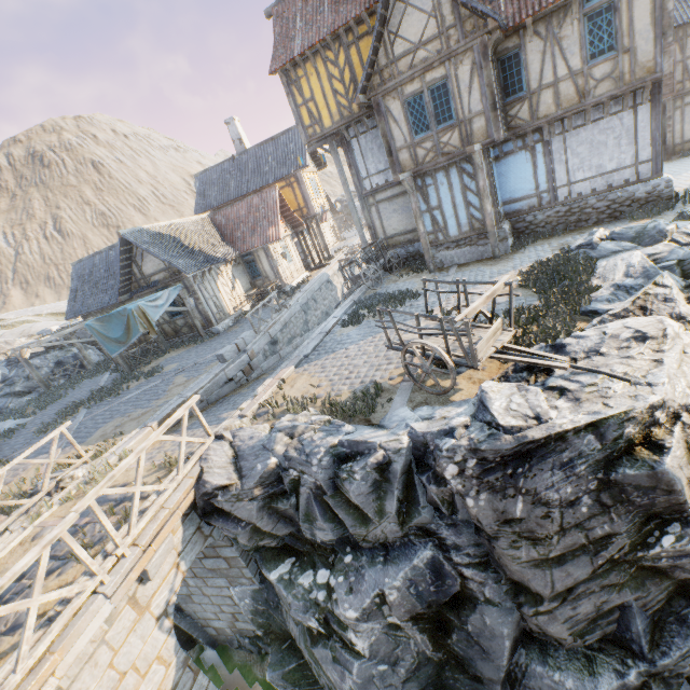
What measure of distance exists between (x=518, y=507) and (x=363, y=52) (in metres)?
16.7

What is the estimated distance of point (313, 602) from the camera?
22.1 feet

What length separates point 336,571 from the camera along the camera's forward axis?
257 inches

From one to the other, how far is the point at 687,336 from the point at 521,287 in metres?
4.68

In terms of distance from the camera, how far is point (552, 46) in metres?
11.0

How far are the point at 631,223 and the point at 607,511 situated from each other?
11.2m

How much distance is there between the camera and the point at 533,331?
7.20 metres

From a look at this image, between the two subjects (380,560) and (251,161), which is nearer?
(380,560)

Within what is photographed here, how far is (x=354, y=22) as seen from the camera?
523 inches

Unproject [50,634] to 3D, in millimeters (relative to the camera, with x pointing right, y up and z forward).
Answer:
(-3729, -3661, 4363)

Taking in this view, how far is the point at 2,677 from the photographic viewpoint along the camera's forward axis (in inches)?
170

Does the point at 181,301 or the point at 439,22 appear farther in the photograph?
the point at 181,301

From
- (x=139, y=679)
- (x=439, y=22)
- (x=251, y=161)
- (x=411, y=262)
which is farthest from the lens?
(x=251, y=161)

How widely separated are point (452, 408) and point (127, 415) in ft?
37.0

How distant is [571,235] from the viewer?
12805 mm

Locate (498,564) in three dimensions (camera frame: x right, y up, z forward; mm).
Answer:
(2479, -3540, 5566)

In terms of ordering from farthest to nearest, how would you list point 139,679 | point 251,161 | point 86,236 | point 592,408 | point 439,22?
point 86,236 → point 251,161 → point 439,22 → point 139,679 → point 592,408

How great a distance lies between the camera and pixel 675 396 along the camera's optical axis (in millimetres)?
4621

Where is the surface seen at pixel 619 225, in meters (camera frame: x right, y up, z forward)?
(9.49, 4.12, 11.94)

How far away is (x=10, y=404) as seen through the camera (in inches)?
741

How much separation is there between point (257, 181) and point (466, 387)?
24.3 m

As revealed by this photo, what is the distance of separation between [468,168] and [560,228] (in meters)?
4.42

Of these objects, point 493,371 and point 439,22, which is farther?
point 439,22
